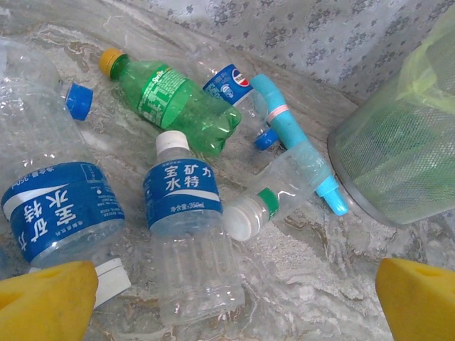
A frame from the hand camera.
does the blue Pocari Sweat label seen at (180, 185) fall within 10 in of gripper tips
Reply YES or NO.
YES.

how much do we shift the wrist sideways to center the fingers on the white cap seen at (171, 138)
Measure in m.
0.057 m to the left.

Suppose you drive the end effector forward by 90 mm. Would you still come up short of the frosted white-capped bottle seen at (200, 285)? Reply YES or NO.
NO.

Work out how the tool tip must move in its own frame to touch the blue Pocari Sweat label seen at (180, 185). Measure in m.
0.041 m to the left / 0.031 m down / 0.120 m forward.

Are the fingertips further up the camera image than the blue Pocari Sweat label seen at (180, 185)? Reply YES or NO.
NO.

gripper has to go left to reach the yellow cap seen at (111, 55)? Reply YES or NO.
YES.

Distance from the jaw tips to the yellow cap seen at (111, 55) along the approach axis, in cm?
Approximately 24.4 cm.

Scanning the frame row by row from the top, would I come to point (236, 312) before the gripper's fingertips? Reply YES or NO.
NO.

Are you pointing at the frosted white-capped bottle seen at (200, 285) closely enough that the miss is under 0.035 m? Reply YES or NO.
NO.

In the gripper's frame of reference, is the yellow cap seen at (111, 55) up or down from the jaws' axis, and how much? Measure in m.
0.056 m up.

